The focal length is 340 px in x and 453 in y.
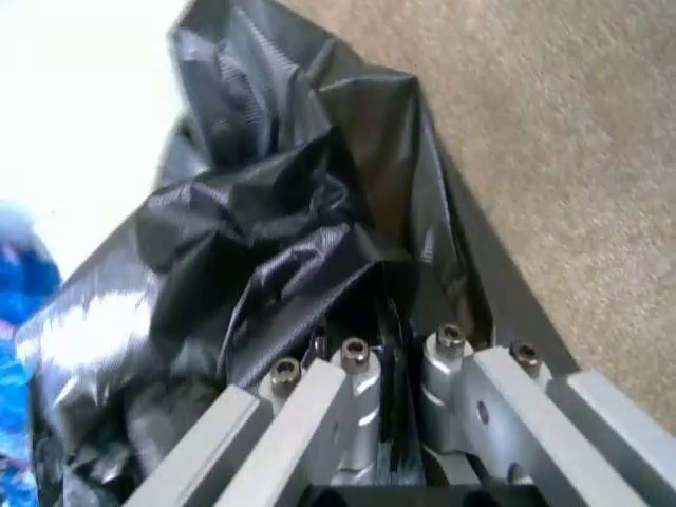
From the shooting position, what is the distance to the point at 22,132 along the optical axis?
0.51m

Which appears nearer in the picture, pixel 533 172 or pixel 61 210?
pixel 533 172

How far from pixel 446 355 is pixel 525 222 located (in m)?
0.31

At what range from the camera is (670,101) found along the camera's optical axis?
0.952 ft

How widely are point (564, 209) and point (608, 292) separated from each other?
0.07m

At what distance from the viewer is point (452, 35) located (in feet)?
1.26

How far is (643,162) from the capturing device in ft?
0.98

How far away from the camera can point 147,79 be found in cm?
53.3

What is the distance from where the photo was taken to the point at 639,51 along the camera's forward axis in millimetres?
300

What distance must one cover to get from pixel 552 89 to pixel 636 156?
0.09m

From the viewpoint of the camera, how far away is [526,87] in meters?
0.35

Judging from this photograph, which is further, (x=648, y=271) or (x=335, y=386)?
(x=648, y=271)

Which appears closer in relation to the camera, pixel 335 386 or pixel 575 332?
pixel 335 386

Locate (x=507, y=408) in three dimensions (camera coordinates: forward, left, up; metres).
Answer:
(0.069, -0.035, -0.023)

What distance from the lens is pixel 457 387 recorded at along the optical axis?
0.09 meters

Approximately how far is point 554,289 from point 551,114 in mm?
130

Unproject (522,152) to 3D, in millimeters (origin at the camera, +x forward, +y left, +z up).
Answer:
(348, -194, 80)
